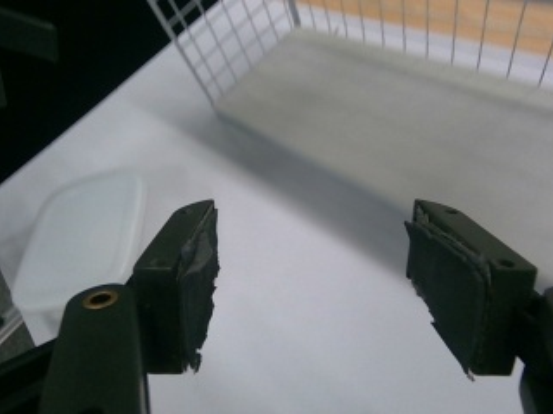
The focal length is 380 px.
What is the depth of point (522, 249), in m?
0.244
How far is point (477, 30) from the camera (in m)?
0.370
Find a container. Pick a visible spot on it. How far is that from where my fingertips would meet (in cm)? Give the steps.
Where the fingertips would meet: at (310, 228), depth ≈ 11.2 cm
Container: at (83, 237), depth ≈ 30.5 cm
Forward = object depth − fingertip depth = 30.5 − 11.2 = 19.3 cm
Right of the fingertips ≈ -17.0 cm
Down from the fingertips ≈ 1.8 cm
Distance = √(forward² + right² + down²) = √(19.3² + (-17.0)² + 1.8²) = 25.8 cm
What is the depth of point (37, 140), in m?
0.964
